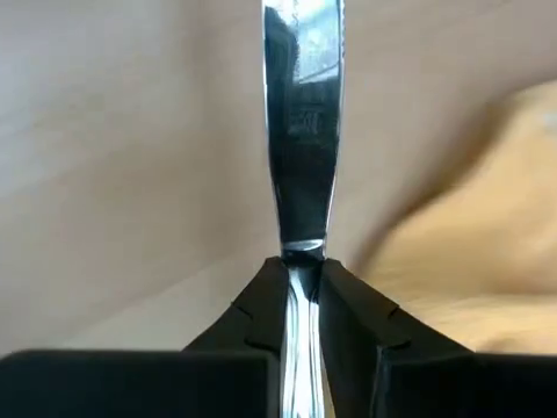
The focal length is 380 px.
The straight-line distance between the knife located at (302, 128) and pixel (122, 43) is 6.4 centimeters.
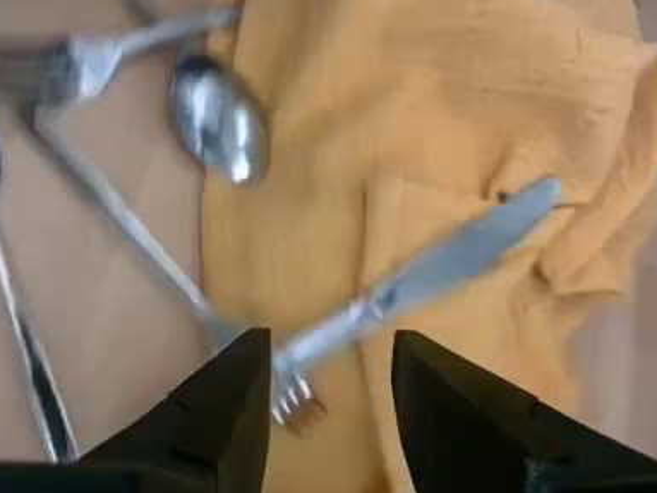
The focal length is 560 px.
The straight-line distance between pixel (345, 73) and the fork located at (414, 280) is 9.3 centimeters.
